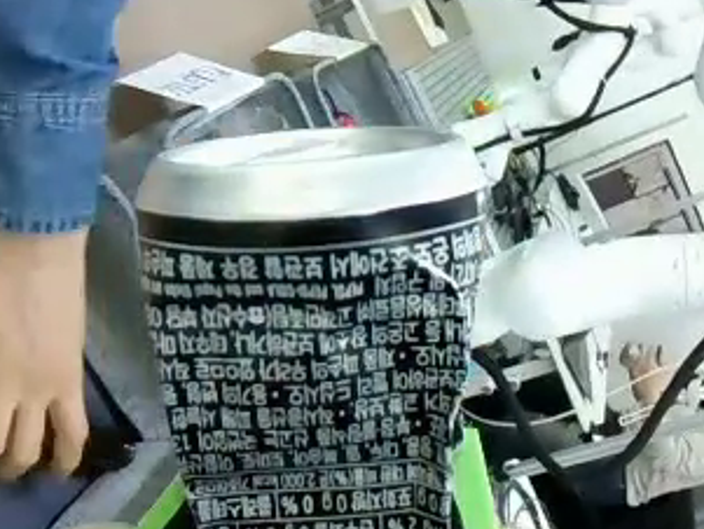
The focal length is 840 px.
**Question:** how far between the point at (43, 235) and the dark can @ (316, 403)
No need to be exact. Reply in plain English.
**Answer:** Straight line: 38cm.

**Question:** Is the point at (681, 120) further back in the scene than the dark can @ (316, 403)?
**Answer:** yes

**Question:** Say how far the point at (249, 457) is from the point at (92, 495). No need to be exact. Reply in plain English.
**Answer:** About 50cm apart.

**Question:** What distance is the point at (422, 424) from the camera at? No need to be exact. Reply in plain English.
**Answer:** Roughly 12cm.

**Question:** Tell me the distance between the camera and the point at (134, 8). No need to be exact. Reply in plain English.
**Answer:** 92cm from the camera.

**Question:** The point at (92, 495): more than 100cm from the lens or not?
**Answer:** no

**Question:** Where along the depth axis is the point at (43, 235), counting from the camera? No need to be exact. Reply in plain English.
**Answer:** I'd say 46cm.

